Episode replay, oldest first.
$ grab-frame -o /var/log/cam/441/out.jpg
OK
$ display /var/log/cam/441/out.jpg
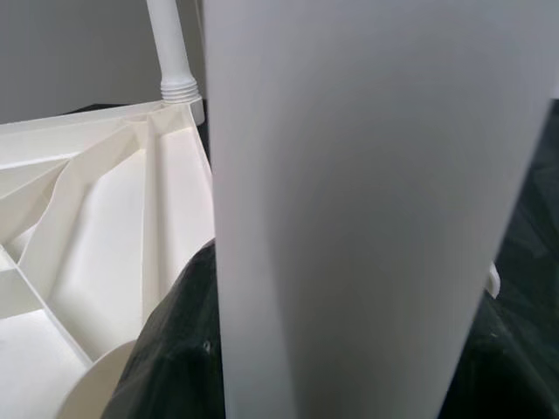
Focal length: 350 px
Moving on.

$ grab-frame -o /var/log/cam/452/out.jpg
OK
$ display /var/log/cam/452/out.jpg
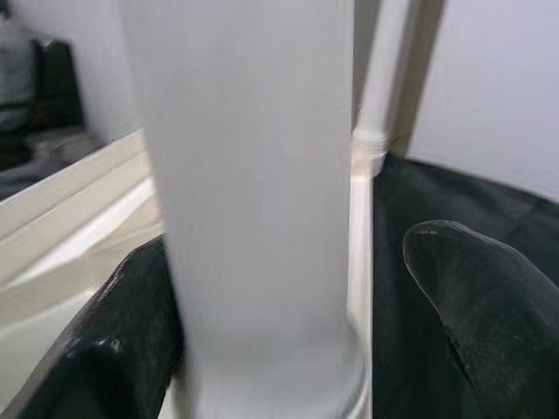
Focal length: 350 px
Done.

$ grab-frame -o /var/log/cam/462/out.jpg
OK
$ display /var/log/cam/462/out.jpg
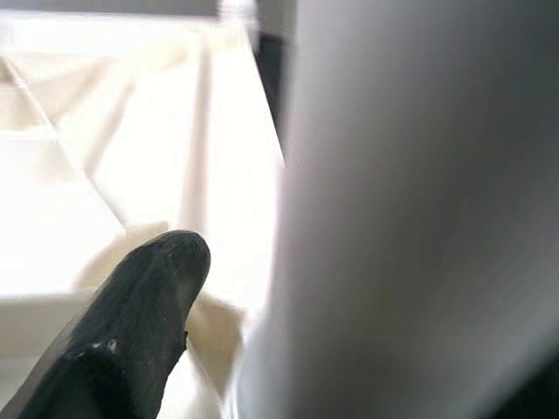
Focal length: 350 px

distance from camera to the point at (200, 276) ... 9 cm
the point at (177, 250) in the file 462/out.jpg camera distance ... 8 cm
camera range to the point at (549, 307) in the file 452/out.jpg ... 6 cm
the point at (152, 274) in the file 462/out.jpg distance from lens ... 7 cm
